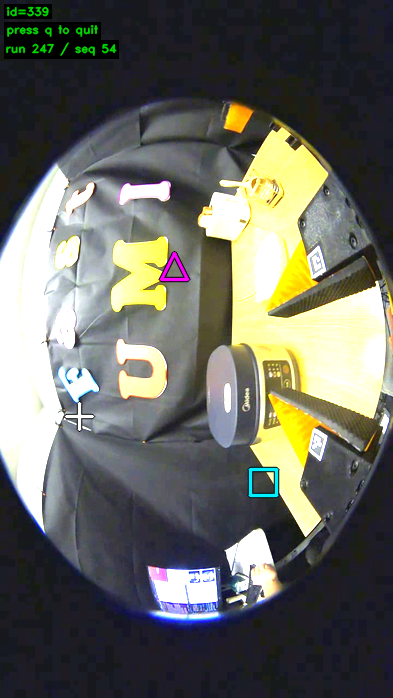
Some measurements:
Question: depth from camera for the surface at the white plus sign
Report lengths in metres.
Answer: 0.803 m

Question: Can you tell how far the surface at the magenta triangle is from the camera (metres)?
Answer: 0.657 m

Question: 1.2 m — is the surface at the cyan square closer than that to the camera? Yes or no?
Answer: yes

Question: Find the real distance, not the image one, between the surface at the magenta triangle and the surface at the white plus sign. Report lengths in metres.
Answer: 1.099 m

